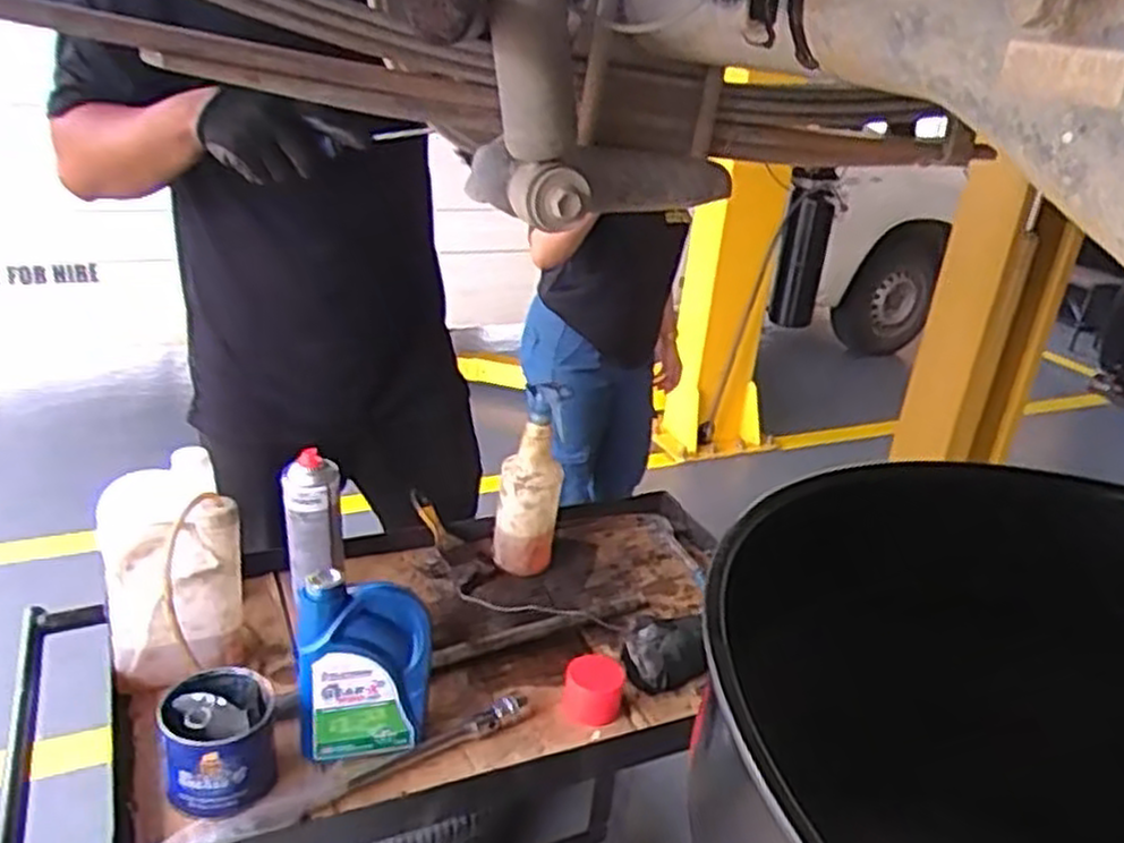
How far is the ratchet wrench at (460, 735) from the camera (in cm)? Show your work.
Opposite edges: (301, 814), (529, 699)
True span across the line of sight ≈ 25.9 cm
Apparent span = sqrt((529 - 301)^2 + (814 - 699)^2) = 255 px
Focal length ≈ 870 px
Depth = focal length * true span / apparent span = 870 * 25.9 / 255 = 88.4 cm
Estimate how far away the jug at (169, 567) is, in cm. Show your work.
Opposite edges: (174, 451), (204, 669)
True span across the line of sight ≈ 23.7 cm
Apparent span = sqrt((204 - 174)^2 + (669 - 451)^2) = 220 px
Depth = focal length * true span / apparent span = 870 * 23.7 / 220 = 93.7 cm
